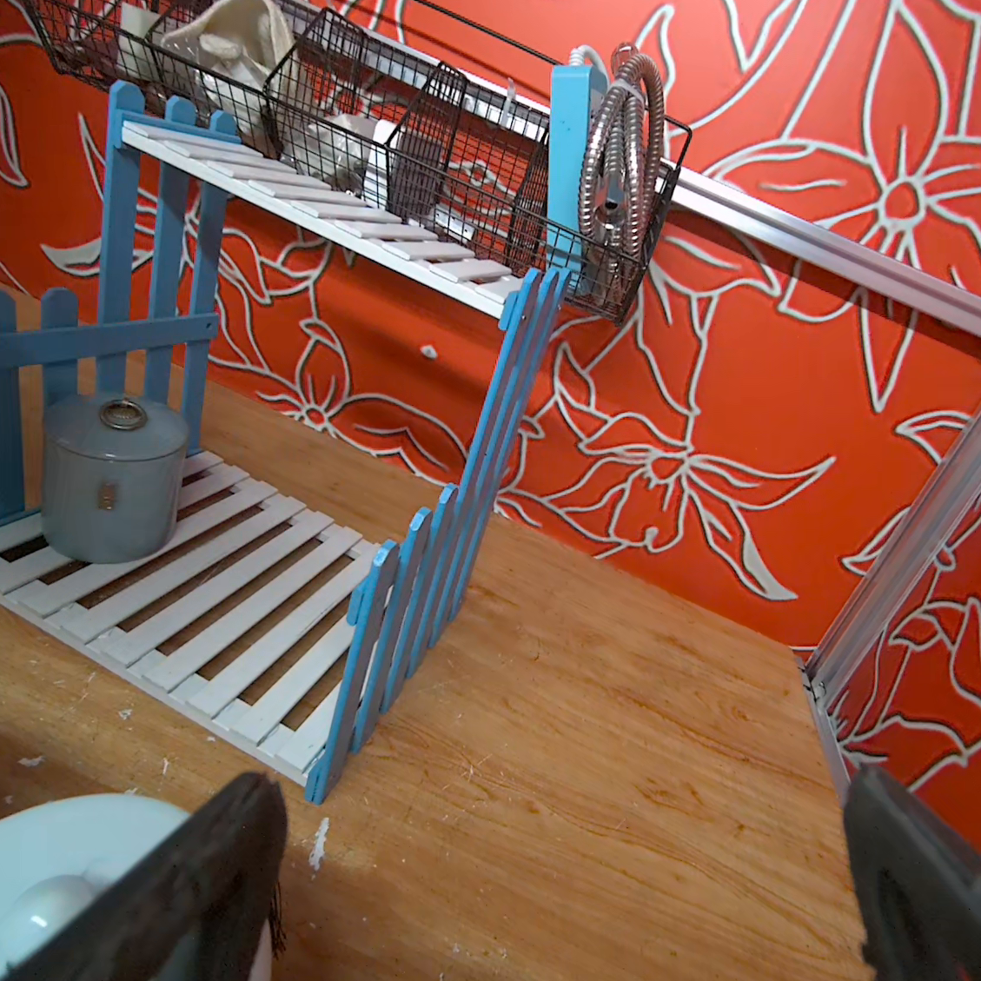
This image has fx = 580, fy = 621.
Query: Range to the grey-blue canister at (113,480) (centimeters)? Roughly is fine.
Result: 38
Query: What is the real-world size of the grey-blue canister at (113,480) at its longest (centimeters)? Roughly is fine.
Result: 11
